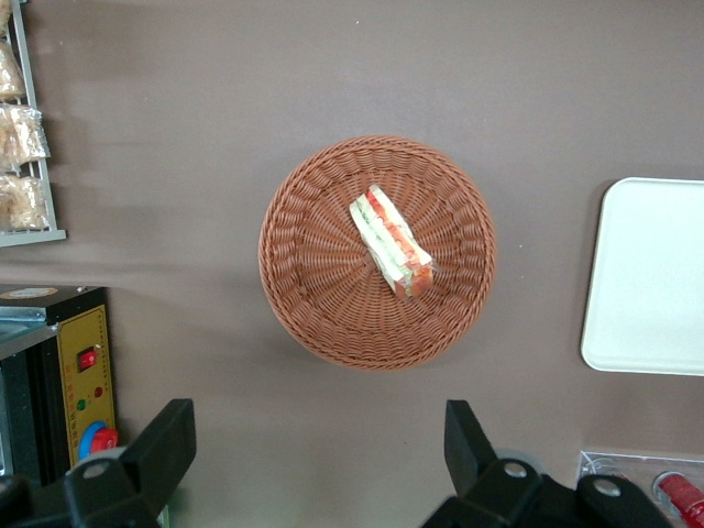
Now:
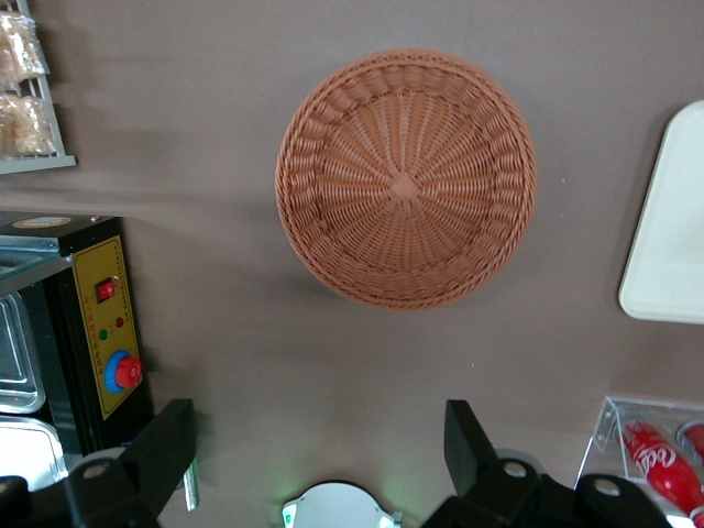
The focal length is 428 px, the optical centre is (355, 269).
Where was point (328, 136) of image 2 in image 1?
[307, 210]
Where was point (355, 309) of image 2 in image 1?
[335, 372]
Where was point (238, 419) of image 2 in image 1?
[215, 493]
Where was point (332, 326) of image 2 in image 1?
[313, 389]
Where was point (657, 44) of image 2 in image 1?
[585, 132]
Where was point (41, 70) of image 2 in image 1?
[42, 154]
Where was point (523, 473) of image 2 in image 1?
on the gripper
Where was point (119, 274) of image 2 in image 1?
[101, 343]
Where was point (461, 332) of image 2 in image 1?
[438, 391]
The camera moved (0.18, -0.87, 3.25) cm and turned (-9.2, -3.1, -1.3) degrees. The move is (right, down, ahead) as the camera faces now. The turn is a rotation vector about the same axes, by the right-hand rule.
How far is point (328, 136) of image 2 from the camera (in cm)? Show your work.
In image 1: (307, 210)
Lens distortion: small
Corrected for the turn = (307, 210) rotated by (9.2, 3.1, 1.3) degrees = (331, 137)
Disparity in x = 331 - 328 = 3 px, too small to triangulate
Depth ≈ 50.9 cm
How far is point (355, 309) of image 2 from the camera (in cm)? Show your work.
In image 1: (335, 372)
Lens distortion: small
Corrected for the turn = (335, 372) rotated by (9.2, 3.1, 1.3) degrees = (357, 301)
Disparity in y = 301 - 309 = -8 px, too small to triangulate
Depth ≈ 59.6 cm
